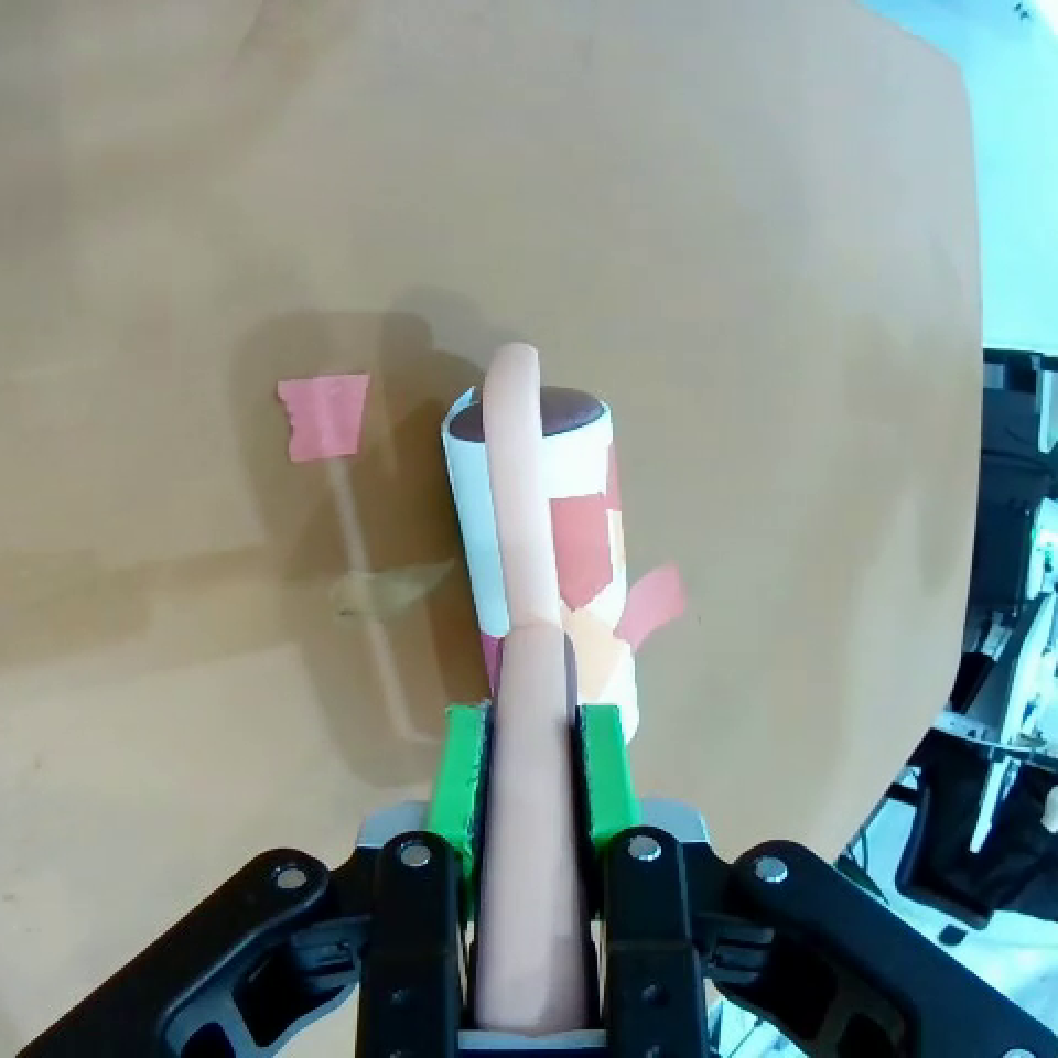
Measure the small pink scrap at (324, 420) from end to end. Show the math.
Actual span ≈ 2.0 cm
Edge pixels: (324, 375), (324, 459)
Span in pixels = 459 - 375 = 84 px
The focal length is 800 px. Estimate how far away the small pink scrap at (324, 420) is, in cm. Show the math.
Depth = focal length · actual span / span in pixels = 800 · 2.0 / 84 = 19.0 cm
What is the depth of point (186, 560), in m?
0.17
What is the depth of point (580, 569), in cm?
18.5
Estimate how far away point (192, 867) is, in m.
0.18
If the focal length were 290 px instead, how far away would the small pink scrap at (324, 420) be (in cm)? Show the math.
Depth = focal length · actual span / span in pixels = 290 · 2.0 / 84 = 6.9 cm
